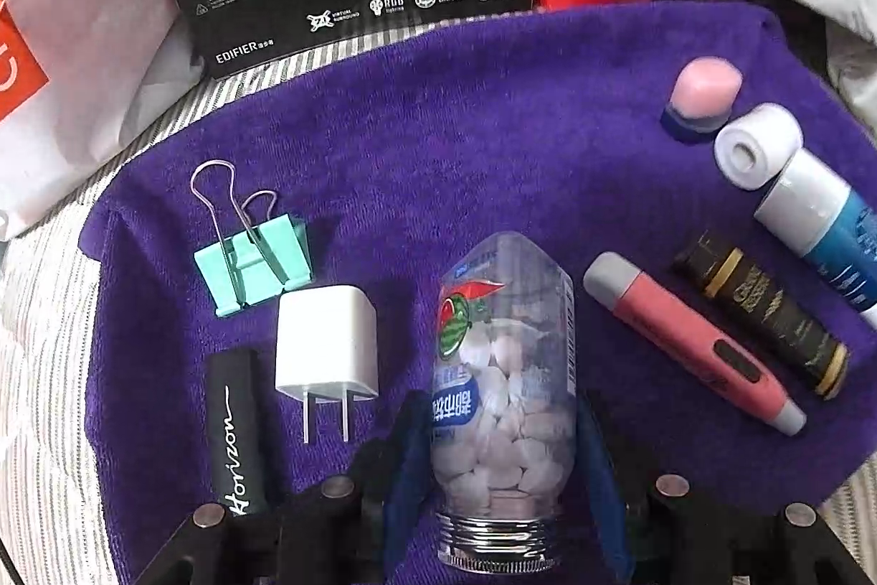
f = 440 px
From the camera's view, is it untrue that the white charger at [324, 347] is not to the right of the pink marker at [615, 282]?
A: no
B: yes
A
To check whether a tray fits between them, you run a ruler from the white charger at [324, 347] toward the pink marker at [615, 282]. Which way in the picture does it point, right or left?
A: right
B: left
A
